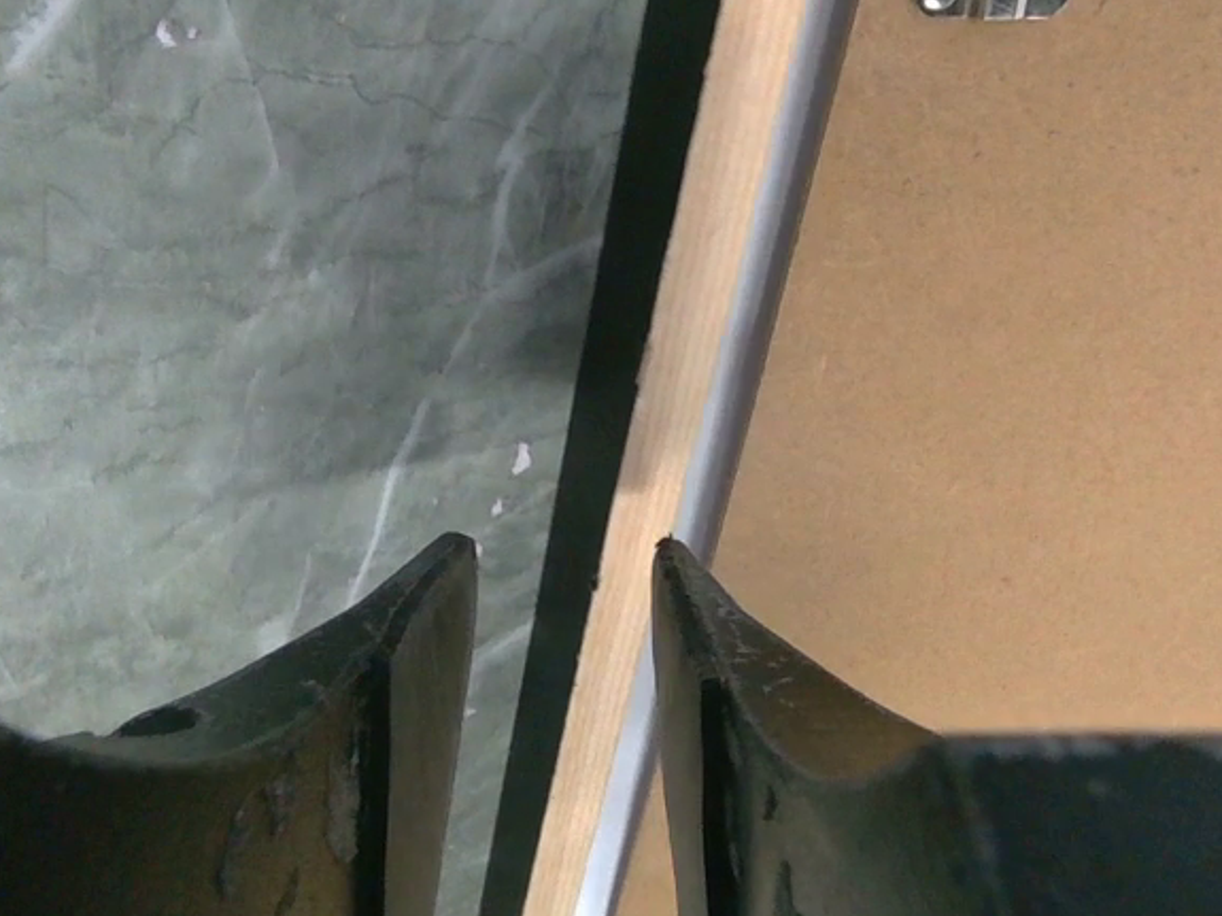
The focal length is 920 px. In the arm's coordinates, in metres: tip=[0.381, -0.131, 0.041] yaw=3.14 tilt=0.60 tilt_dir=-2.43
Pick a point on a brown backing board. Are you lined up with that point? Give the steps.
Brown backing board: pixel (1116, 511)
Going straight down, the gripper lands at: (494, 466)
Gap right in the picture ≈ 0.125 m
Gap up in the picture ≈ -0.020 m
Picture right, in the arm's axes = (cos(yaw), sin(yaw)) = (cos(3.14), sin(3.14)) = (-1.000, 0.002)
Picture up, in the arm's axes = (-sin(yaw), cos(yaw)) = (-0.002, -1.000)
Move = gap right · picture right + gap up · picture up = 0.125 · (-1.000, 0.002) + (-0.020) · (-0.002, -1.000) = (-0.125, 0.020) m
Target = tip + move = (0.381, -0.131) + (-0.125, 0.020) = (0.256, -0.111) m
Length of the move = √((-0.125)² + 0.020²) = 0.127 m
Lined up (within 0.02 m)? 0.127 ≥ 0.02, so no
